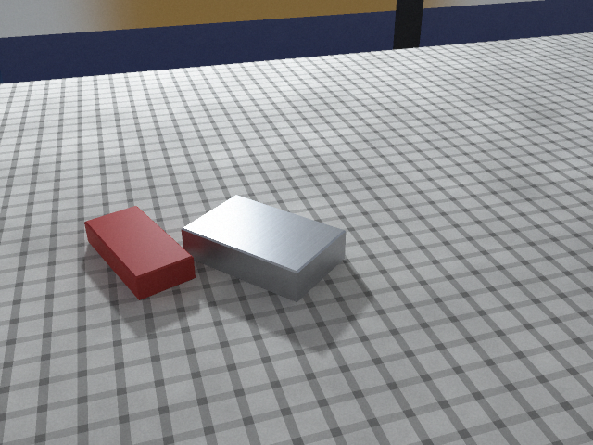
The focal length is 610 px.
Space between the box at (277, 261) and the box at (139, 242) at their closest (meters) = 0.005
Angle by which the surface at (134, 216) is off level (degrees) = 0
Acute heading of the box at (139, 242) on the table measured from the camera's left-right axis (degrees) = 53
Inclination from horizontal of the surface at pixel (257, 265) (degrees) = 90
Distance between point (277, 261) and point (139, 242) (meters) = 0.075
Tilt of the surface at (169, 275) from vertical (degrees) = 0
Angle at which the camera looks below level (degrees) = 30
